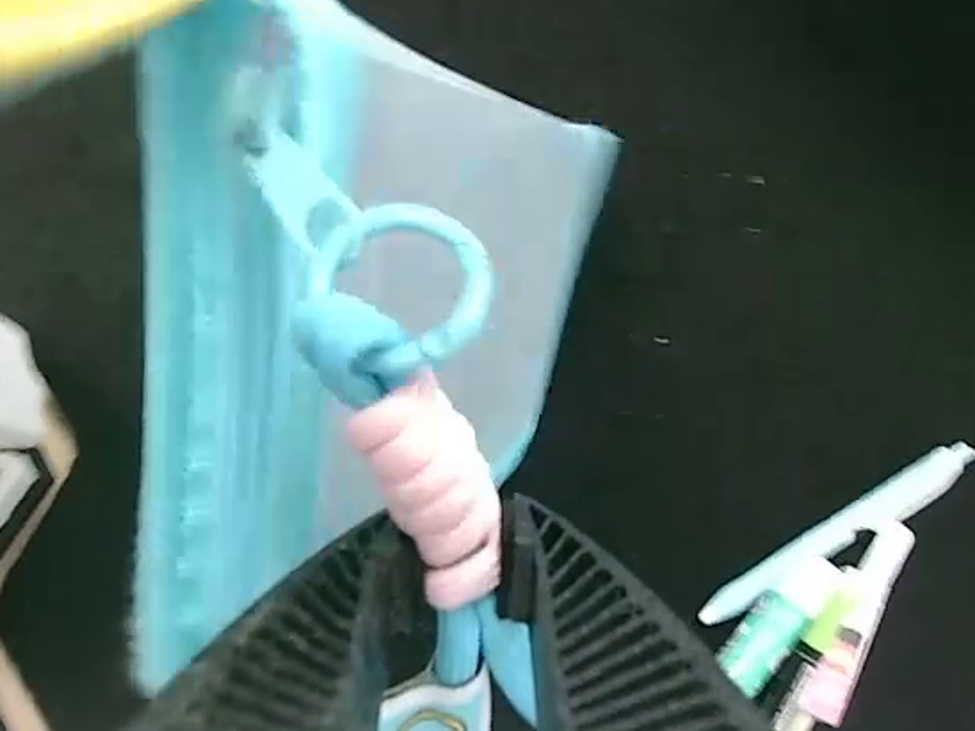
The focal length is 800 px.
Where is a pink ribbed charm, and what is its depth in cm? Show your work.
Location: (417, 441)
Edges: (392, 514), (488, 467)
Apparent size = sqrt((488 - 392)^2 + (514 - 467)^2) = 107 px
Physical size: about 1.6 cm
Distance from the camera = focal length * physical size / apparent size = 800 * 1.6 / 107 = 12.0 cm
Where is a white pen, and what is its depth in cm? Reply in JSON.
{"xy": [918, 484], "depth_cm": 34.8}
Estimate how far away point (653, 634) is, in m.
0.099
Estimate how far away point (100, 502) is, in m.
0.291
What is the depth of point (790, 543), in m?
0.335
